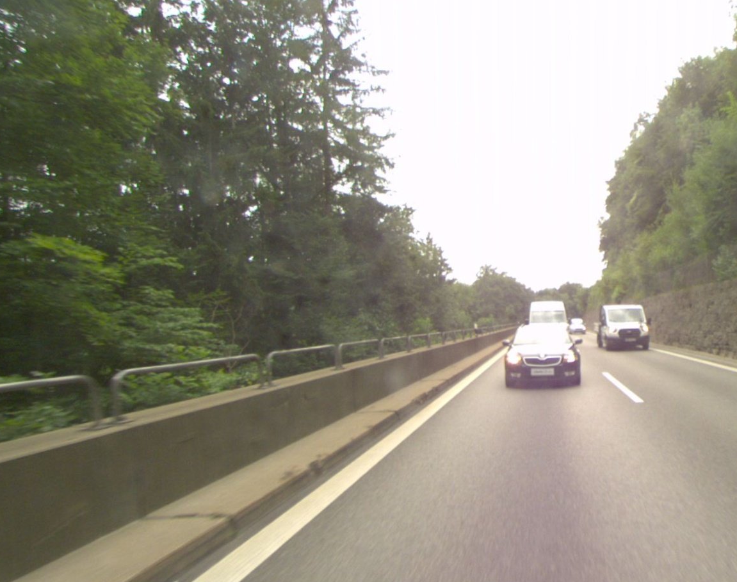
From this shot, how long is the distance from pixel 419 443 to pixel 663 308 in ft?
85.4

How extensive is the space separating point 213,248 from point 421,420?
13378 millimetres

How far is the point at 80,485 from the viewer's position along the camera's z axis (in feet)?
14.7

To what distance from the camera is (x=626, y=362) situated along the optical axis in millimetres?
18279

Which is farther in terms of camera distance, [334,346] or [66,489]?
[334,346]

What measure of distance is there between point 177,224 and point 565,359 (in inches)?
615

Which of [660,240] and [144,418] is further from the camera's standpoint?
[660,240]

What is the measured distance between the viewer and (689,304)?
23796 mm

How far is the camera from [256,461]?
6.63m

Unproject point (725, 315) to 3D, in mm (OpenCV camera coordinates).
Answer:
(12607, 813, 18292)

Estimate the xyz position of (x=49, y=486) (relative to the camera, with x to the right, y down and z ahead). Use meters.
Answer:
(-1.87, 1.23, 4.28)

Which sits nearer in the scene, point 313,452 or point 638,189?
point 313,452

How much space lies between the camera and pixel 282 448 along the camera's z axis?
7.24m

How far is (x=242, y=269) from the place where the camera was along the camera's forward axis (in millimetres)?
22387

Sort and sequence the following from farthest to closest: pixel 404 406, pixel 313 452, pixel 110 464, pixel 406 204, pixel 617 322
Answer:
pixel 406 204, pixel 617 322, pixel 404 406, pixel 313 452, pixel 110 464

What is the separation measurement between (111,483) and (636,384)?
11.0m

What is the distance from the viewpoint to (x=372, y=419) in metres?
9.69

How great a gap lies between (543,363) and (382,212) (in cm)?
2105

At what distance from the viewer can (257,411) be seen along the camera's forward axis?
22.3 ft

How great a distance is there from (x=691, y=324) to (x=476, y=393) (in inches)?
583

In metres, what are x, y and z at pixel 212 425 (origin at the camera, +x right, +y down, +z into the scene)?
(-1.34, 1.26, 6.00)

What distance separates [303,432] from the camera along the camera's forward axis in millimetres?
7870

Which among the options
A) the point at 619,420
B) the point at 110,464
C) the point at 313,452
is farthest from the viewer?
the point at 619,420
